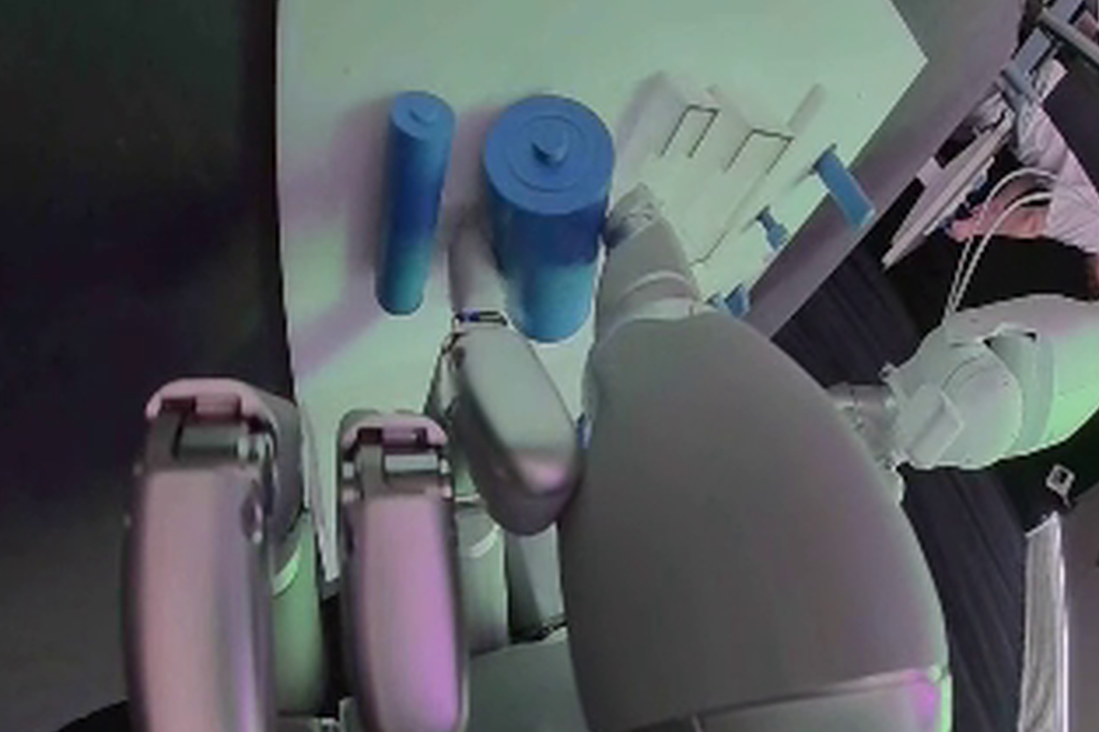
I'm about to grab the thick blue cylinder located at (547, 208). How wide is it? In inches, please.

1.1 inches

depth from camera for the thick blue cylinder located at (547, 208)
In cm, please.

10.8 centimeters

